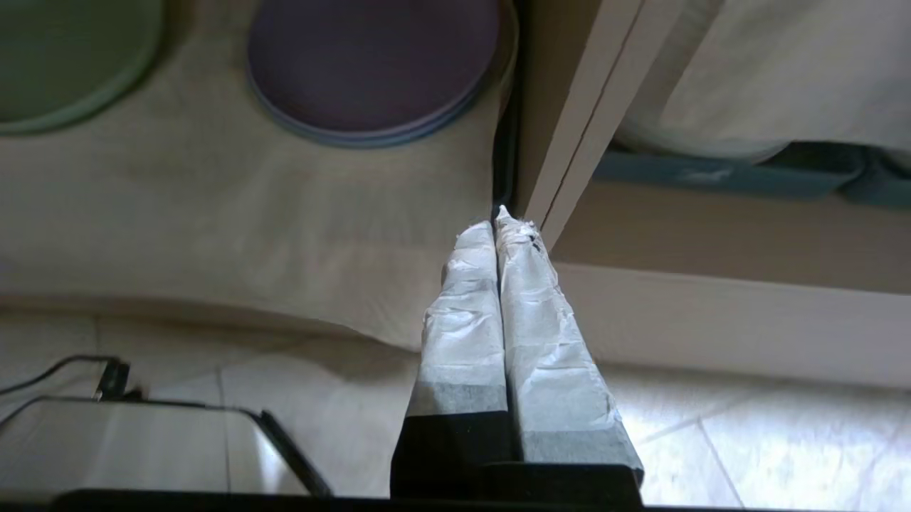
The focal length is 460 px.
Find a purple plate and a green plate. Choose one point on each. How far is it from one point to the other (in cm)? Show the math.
Purple plate: at (370, 60), depth ≈ 33.8 cm
Green plate: at (63, 63), depth ≈ 35.1 cm
Offset across the image ≈ 24.4 cm
Depth offset = 35.1 - 33.8 = 1.3 cm
Total distance = √(offset across the image² + depth offset²) = √(24.4² + 1.3²) = 24.4 cm
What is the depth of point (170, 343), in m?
0.741
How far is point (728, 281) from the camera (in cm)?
35.4
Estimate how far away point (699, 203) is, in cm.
37.5
